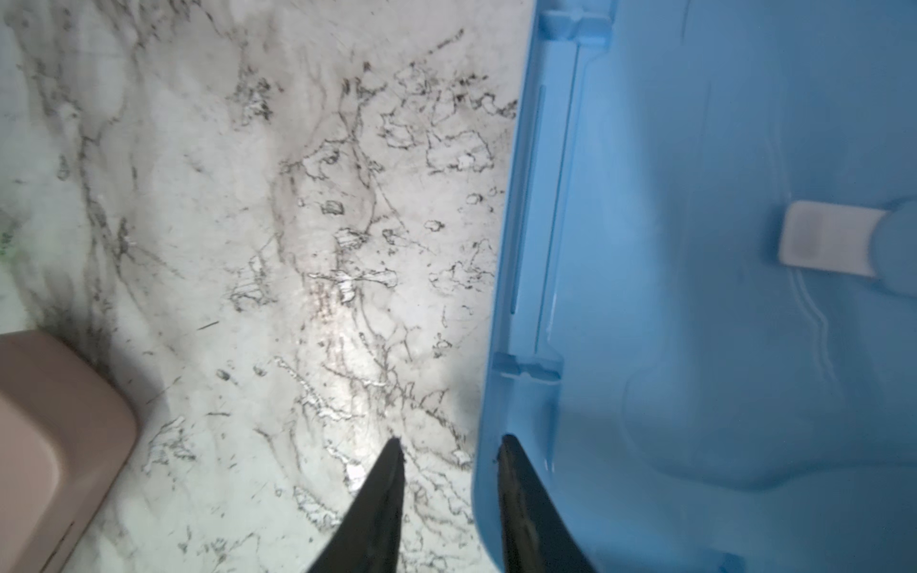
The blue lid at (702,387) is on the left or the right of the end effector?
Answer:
right
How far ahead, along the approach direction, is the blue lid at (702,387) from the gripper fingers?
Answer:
1.6 centimeters
